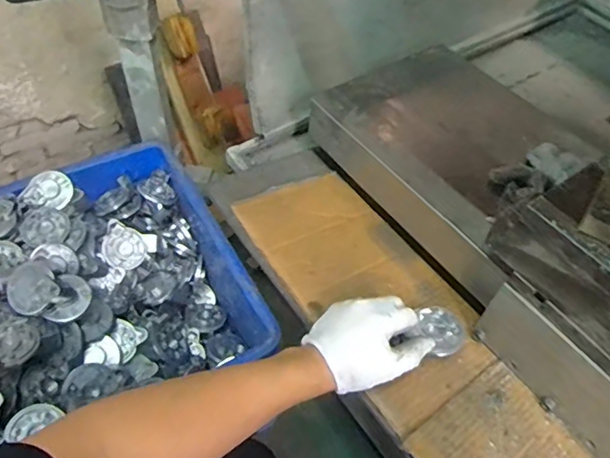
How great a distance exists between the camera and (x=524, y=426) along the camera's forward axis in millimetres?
536

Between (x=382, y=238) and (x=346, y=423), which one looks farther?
(x=346, y=423)

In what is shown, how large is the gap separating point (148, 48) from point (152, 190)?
21.3 centimetres

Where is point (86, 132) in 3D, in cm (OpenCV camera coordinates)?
(-70.7, -31.2, 167.0)

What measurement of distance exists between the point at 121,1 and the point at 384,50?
1.386ft

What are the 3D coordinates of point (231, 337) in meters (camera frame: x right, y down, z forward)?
(-0.117, 0.172, 0.824)

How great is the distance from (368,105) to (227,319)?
1.303 feet

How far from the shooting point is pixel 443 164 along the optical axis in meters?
0.64

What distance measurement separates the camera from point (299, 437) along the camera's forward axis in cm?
121.7

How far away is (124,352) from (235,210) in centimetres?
24.3

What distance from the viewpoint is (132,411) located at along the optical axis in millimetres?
405

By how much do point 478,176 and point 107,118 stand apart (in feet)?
4.51

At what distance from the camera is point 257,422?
475 millimetres

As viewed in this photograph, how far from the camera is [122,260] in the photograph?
788 mm

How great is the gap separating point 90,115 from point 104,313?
1130mm

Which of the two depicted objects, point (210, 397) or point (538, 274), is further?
point (538, 274)

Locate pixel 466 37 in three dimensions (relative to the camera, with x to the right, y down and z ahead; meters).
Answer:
(0.295, -0.351, 0.962)

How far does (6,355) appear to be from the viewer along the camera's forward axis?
0.57 metres

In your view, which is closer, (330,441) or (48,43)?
(330,441)

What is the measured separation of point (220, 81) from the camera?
5.698ft

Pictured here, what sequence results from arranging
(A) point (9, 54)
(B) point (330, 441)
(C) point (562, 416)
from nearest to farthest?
(C) point (562, 416), (B) point (330, 441), (A) point (9, 54)

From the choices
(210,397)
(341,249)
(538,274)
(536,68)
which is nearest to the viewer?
(210,397)

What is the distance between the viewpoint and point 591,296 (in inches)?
17.85
